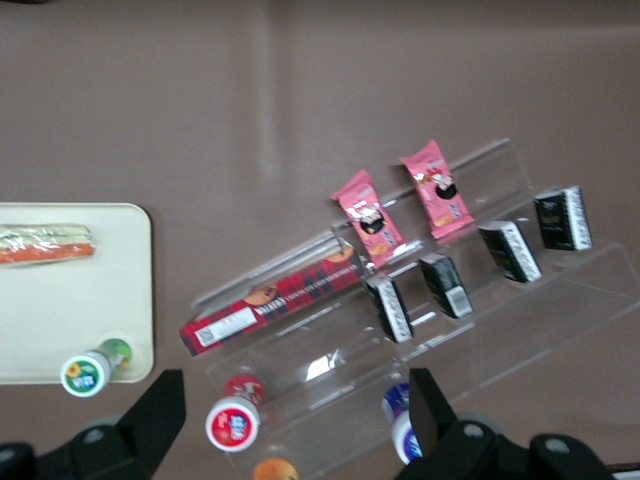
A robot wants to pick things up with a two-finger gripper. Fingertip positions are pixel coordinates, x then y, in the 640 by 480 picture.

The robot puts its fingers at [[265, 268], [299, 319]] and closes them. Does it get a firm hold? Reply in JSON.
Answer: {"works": true}

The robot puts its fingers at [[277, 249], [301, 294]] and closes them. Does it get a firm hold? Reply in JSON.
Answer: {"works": false, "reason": "finger_hits_object"}

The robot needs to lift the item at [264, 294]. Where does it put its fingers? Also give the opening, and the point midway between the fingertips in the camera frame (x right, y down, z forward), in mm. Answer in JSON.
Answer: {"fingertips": [[263, 274], [285, 320]], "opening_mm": 66, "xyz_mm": [-64, 74, 499]}

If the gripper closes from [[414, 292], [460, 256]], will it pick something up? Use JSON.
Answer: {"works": true}

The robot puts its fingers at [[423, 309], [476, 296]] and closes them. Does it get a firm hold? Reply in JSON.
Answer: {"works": true}

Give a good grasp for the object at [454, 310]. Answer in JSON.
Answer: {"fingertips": [[415, 285], [472, 288]]}

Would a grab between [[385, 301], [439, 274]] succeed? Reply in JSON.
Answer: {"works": false, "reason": "finger_hits_object"}

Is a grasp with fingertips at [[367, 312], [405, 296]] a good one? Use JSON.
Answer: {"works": true}

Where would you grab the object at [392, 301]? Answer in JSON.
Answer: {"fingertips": [[367, 314], [408, 298]]}

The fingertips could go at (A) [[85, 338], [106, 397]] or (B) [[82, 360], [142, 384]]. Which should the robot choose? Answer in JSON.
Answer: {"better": "A", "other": "finger_hits_object"}

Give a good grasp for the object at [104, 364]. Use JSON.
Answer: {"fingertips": [[79, 345], [112, 390]]}

